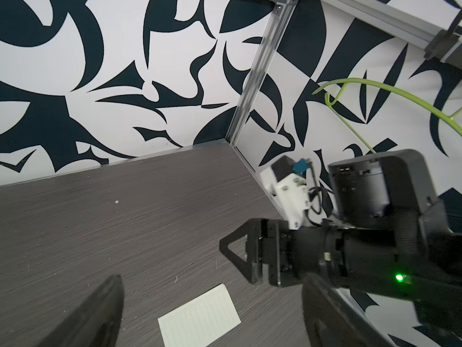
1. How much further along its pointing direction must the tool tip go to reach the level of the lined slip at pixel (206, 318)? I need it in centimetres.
Around 17.3 centimetres to go.
